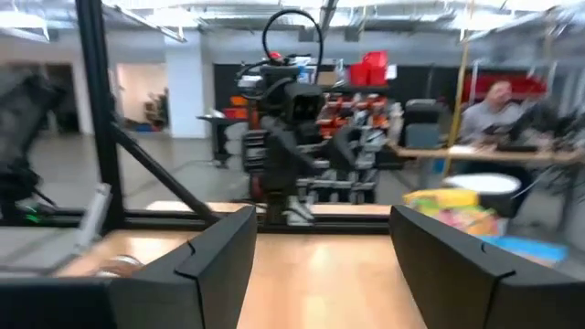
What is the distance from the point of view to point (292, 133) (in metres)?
0.408

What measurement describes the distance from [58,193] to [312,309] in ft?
11.765

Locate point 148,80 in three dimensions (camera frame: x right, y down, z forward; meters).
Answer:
(-2.481, -1.456, 5.004)

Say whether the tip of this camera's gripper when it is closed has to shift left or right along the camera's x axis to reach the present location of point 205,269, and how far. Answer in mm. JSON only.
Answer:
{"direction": "left", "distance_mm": 29}

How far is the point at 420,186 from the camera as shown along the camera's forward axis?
99.78 inches

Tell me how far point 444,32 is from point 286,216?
4838 millimetres

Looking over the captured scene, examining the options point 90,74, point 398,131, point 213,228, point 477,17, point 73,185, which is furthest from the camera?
point 477,17

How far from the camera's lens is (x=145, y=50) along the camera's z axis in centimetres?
491.1

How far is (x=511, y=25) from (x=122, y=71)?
6.078 meters

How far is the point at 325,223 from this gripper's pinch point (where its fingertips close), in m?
0.575

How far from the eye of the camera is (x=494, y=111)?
8.319 ft

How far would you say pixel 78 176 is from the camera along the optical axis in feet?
11.713

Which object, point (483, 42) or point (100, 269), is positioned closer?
point (100, 269)

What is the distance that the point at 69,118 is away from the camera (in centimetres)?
477.0

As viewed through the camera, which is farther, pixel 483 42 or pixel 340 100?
pixel 483 42

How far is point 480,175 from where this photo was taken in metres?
2.071

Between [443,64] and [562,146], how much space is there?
2.757 m

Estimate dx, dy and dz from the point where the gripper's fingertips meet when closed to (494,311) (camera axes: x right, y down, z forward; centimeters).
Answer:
(2.9, 1.0, -5.1)

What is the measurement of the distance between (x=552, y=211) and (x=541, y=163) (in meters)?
1.335

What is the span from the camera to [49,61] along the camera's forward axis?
14.799 ft

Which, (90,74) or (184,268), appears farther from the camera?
(90,74)

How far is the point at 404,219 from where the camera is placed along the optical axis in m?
0.094

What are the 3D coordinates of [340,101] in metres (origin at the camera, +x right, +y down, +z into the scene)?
(0.340, -0.475, 2.179)

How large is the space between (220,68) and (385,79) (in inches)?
125.52

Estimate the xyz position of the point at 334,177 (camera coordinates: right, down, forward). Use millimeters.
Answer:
(307, 88, 2290)

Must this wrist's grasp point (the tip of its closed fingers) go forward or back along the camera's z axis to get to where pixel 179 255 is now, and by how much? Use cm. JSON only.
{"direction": "back", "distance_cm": 4.2}

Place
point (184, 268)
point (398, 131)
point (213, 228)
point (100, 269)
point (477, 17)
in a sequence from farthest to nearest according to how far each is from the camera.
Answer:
point (477, 17), point (398, 131), point (100, 269), point (213, 228), point (184, 268)
